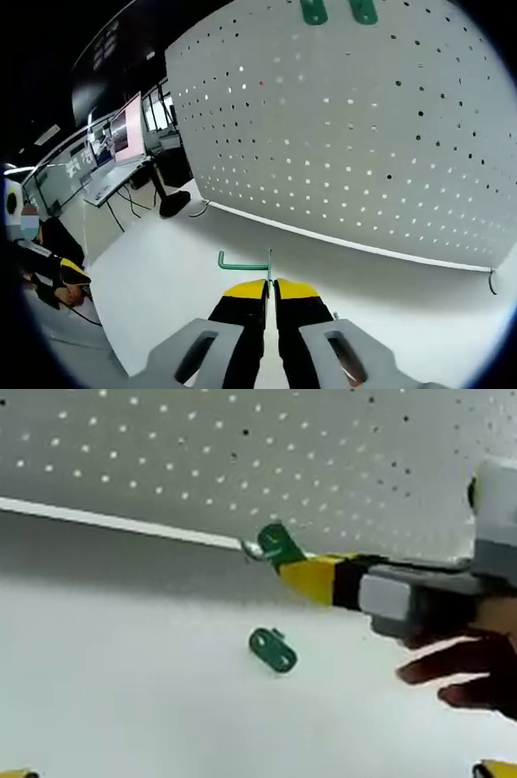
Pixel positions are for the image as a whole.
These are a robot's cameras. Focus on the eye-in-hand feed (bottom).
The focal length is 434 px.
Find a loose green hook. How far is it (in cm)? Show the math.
Location: (274, 650)
Endpoints: (255, 631), (292, 668)
Size in pixels = √((292 − 255)² + (668 − 631)²) = 52 px
Physical size ≈ 4.5 cm
Depth = focal length × physical size ÷ size in pixels = 434 × 4.5 ÷ 52 = 37.6 cm
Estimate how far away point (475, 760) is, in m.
0.388
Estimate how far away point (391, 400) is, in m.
0.387
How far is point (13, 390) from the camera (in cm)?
27.2
